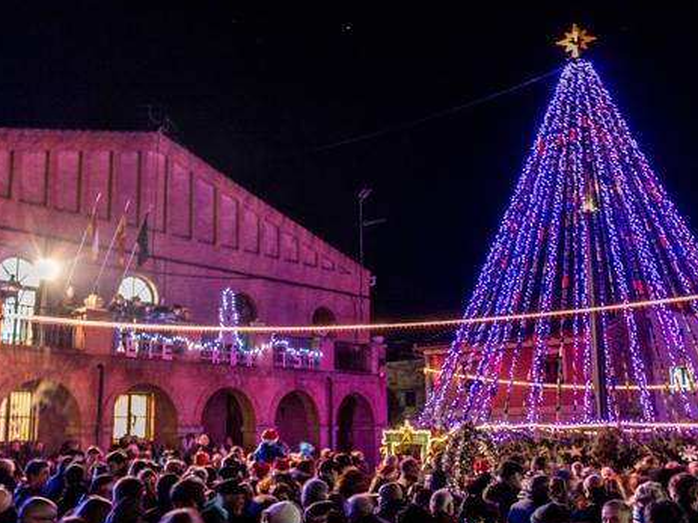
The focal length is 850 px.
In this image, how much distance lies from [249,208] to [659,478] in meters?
22.4

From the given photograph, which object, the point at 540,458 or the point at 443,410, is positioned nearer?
the point at 540,458

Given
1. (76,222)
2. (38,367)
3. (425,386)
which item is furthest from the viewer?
(425,386)

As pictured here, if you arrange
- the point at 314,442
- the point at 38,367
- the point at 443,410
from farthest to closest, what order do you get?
the point at 443,410 → the point at 314,442 → the point at 38,367

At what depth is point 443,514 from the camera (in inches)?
197

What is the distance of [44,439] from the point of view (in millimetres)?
21591

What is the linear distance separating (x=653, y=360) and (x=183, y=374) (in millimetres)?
20599

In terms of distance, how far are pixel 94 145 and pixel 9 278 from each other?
4.72 m

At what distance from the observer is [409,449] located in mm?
18868

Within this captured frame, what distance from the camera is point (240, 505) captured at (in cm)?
670

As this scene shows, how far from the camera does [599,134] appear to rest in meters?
21.0

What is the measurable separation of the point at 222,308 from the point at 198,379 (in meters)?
4.17

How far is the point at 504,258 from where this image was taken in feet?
70.2

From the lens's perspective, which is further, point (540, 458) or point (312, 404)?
point (312, 404)

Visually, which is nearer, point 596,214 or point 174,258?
point 596,214

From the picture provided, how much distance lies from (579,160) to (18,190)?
14.5 m

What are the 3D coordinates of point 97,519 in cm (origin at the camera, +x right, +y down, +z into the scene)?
(-163, 167, 550)

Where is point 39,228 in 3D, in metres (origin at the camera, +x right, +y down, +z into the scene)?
(-8.19, -0.88, 22.53)

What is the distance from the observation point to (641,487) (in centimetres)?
662

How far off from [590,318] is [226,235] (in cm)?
1231

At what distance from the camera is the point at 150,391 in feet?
78.6

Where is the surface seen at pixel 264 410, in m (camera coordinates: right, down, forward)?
(-2.55, 4.50, 25.66)

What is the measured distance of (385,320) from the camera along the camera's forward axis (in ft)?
148
